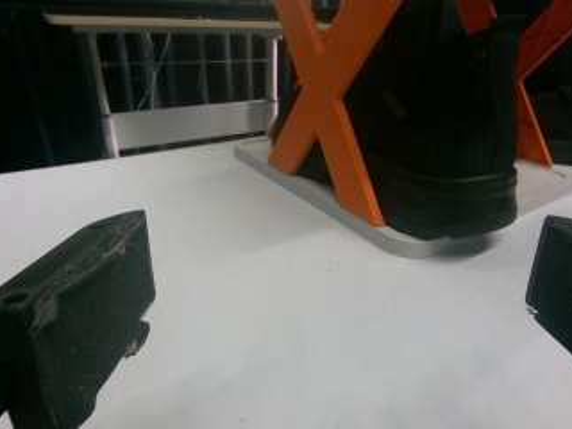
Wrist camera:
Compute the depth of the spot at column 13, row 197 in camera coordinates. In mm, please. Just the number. 321
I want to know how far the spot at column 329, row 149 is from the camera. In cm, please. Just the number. 27.6
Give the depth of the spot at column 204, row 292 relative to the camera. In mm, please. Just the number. 212
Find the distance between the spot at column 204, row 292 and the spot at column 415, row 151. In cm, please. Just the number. 15.4
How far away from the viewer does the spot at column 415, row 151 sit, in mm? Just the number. 244
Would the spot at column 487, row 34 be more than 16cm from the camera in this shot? yes
